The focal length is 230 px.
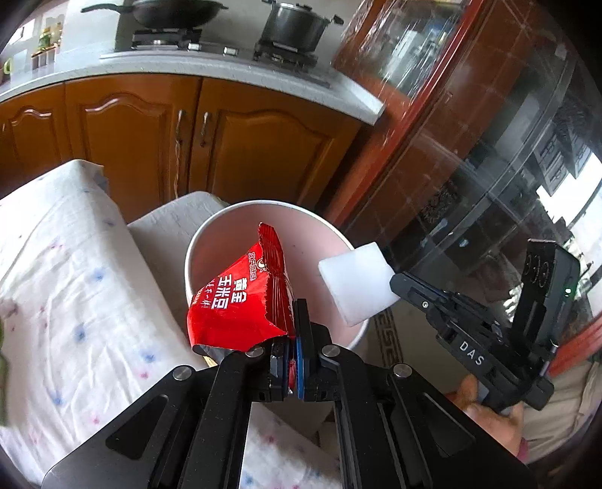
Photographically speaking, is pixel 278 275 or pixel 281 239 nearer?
pixel 278 275

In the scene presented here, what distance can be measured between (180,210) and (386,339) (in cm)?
107.3

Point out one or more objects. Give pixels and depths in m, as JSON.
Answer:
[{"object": "block", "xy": [356, 286], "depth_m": 0.181}, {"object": "red snack wrapper", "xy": [241, 301], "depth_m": 0.094}, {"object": "pink bin", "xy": [308, 241], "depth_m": 0.324}]

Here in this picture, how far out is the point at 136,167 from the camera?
57.4cm

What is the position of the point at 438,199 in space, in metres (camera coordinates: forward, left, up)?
(0.407, -0.310, 0.101)

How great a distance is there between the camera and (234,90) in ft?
1.507

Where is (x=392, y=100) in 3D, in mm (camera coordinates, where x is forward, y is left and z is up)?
(546, -308, 442)

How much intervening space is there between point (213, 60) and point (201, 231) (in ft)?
1.581

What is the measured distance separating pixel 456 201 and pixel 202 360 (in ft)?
1.607

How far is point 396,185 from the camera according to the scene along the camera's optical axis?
1.736 ft

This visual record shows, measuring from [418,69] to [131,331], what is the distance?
32.15 inches

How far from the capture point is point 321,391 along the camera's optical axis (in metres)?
0.068

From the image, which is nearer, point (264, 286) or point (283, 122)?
point (264, 286)

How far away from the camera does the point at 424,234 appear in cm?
44.9

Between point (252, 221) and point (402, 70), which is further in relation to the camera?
point (402, 70)

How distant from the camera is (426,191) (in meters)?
0.436

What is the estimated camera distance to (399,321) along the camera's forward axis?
1.133 meters

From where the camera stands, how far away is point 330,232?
0.296m
